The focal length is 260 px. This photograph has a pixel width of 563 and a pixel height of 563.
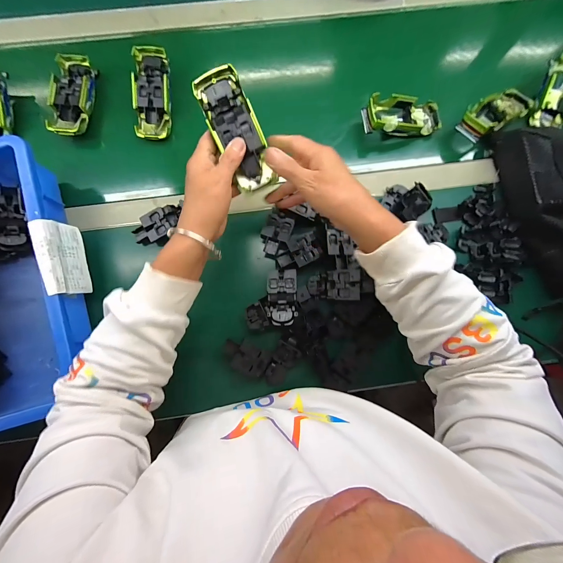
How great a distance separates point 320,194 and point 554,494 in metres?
0.294

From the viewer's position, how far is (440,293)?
0.263 m

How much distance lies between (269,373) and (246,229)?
0.840 feet

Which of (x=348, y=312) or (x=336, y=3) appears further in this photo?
(x=336, y=3)

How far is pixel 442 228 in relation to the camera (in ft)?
1.365

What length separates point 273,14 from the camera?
1.528 ft

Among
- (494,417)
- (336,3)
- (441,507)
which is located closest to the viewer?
(441,507)

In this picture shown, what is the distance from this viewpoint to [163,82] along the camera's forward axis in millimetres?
416

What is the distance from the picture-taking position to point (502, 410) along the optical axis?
23.1cm

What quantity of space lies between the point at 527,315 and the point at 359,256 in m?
0.326

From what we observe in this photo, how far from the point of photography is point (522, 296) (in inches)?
15.93

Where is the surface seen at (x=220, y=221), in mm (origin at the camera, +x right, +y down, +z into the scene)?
(-67, -66, 287)

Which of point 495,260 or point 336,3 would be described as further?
point 336,3

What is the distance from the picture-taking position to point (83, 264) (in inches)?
15.18

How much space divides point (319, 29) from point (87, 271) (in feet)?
2.633

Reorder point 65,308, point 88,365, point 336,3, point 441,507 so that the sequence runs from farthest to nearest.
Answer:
1. point 336,3
2. point 65,308
3. point 88,365
4. point 441,507

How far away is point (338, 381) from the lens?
388 millimetres

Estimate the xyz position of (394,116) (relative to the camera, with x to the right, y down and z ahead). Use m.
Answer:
(0.196, -0.285, 0.455)

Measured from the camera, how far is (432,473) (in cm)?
20.4

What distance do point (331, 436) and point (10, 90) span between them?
2.364ft

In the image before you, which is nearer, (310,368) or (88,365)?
(88,365)

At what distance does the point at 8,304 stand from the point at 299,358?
1.487ft

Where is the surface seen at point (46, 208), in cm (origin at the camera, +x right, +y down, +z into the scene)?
(-32.7, -10.2, 36.6)
